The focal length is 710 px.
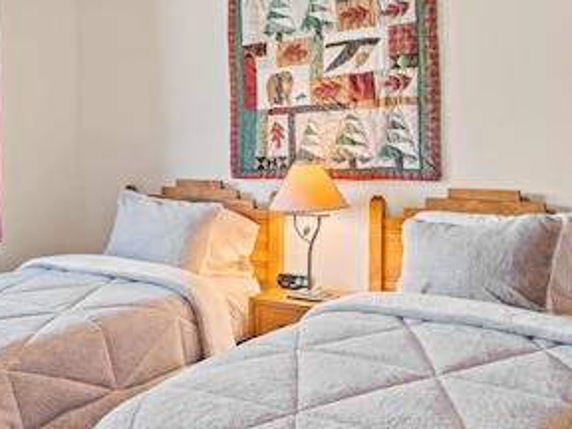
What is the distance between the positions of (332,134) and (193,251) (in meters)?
0.86

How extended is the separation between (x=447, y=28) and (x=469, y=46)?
0.12 meters

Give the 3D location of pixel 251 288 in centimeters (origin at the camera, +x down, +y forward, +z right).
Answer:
(35, 345, -18)

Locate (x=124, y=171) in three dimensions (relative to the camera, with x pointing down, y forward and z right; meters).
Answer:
(-0.25, 4.07, -0.95)

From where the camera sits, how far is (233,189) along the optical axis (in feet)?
12.2

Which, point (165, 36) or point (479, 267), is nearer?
point (479, 267)

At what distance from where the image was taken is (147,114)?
3955 millimetres

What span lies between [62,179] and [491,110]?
2425 millimetres

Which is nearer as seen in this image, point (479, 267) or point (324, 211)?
point (479, 267)

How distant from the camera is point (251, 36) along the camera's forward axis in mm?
3552

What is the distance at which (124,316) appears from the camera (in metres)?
2.57

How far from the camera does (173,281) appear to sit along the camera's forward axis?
293cm

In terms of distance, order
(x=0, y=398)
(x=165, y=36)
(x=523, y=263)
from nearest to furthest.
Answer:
(x=0, y=398) → (x=523, y=263) → (x=165, y=36)

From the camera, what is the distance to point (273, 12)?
137 inches

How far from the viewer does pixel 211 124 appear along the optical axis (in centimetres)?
376

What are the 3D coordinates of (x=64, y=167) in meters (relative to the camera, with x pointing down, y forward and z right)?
(-0.28, 4.13, -1.34)

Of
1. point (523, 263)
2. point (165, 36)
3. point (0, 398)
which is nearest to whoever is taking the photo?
point (0, 398)

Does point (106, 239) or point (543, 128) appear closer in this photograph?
point (543, 128)

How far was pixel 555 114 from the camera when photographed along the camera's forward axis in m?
3.03

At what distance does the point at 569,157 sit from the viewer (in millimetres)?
3023

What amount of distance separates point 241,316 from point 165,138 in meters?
1.17

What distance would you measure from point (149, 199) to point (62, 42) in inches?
49.2

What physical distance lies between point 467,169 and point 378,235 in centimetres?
48
